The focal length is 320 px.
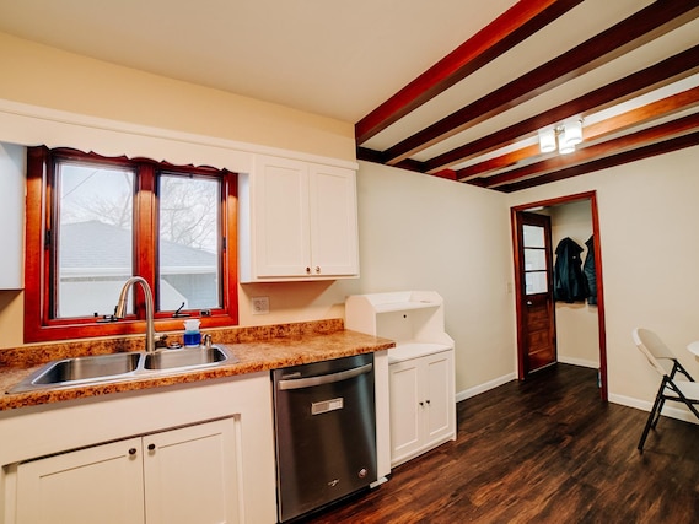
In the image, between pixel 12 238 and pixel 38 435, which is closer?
pixel 38 435

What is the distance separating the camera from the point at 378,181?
2.91m

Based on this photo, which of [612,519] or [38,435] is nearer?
[38,435]

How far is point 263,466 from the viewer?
1.63 m

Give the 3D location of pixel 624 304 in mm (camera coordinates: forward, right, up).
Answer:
(3104, 2706, -422)

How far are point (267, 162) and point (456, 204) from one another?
88.4 inches

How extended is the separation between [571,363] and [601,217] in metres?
2.31

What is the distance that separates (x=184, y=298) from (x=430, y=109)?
212 cm

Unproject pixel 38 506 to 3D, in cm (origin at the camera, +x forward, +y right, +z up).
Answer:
(124, -120, -95)

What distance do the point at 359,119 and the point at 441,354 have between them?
195 cm

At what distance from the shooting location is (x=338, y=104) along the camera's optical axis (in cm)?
227

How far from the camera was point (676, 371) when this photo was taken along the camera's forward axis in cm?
261

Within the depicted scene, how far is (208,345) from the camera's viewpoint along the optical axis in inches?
76.2

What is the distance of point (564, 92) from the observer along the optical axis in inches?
81.1

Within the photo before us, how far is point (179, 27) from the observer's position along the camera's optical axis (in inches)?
60.8

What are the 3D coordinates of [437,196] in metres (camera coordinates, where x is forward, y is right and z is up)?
(3.37, 0.94, 0.69)

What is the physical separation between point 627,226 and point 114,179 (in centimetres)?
430

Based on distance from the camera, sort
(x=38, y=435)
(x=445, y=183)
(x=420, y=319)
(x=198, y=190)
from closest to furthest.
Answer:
(x=38, y=435) → (x=198, y=190) → (x=420, y=319) → (x=445, y=183)

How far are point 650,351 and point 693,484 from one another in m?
0.88

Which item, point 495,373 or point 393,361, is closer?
point 393,361

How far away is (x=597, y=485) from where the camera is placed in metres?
1.95

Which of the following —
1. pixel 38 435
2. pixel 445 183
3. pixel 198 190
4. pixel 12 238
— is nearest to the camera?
pixel 38 435

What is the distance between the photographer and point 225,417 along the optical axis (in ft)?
5.16
